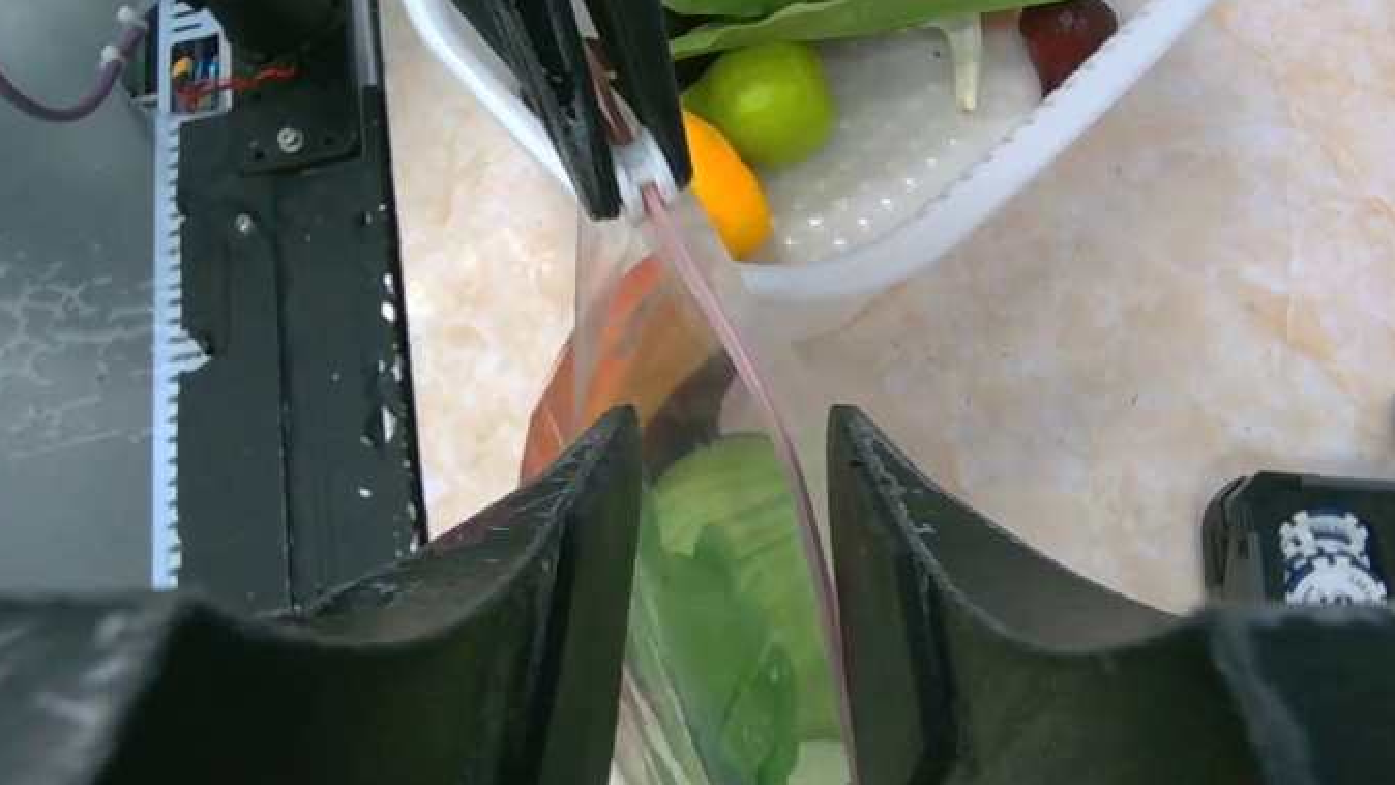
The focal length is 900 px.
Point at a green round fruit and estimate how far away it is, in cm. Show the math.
Location: (760, 96)
Endpoints: (726, 53), (820, 144)
Size in the image = √((820 - 726)² + (144 - 53)²) = 131 px
Actual size ≈ 6.6 cm
Distance = focal length · actual size / size in the image = 900 · 6.6 / 131 = 45.3 cm
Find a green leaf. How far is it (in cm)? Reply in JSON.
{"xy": [907, 3], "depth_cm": 44.4}
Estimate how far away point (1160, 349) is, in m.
0.461
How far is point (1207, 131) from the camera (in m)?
0.504
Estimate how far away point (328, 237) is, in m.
0.494
